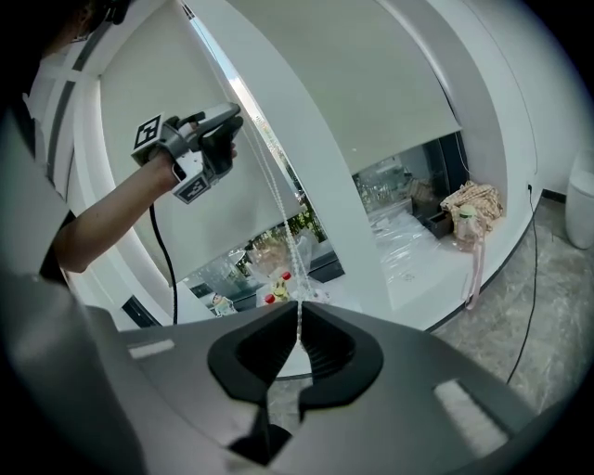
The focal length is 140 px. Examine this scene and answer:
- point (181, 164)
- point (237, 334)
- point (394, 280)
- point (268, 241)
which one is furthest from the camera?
point (268, 241)

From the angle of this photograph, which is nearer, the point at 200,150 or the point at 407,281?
the point at 200,150

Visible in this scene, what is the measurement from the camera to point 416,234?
1.795ft

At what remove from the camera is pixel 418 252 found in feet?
1.622

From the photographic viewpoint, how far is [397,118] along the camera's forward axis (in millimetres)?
348

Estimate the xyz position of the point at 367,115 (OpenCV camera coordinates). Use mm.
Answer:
(217, -395, 356)

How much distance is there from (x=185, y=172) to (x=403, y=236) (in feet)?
2.527

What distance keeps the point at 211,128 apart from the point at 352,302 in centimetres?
68.9

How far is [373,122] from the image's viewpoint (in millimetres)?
363

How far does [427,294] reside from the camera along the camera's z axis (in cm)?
37.3

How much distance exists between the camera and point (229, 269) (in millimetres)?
888

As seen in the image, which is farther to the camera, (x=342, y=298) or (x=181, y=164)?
(x=342, y=298)

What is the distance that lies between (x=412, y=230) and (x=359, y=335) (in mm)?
714

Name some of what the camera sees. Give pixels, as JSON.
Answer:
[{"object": "bead chain", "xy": [286, 224]}]

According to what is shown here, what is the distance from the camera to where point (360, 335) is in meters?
0.060

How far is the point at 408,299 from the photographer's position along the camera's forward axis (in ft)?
1.313

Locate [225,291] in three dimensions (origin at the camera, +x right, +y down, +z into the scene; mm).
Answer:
(-562, 424, 935)

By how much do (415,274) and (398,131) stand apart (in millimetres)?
530
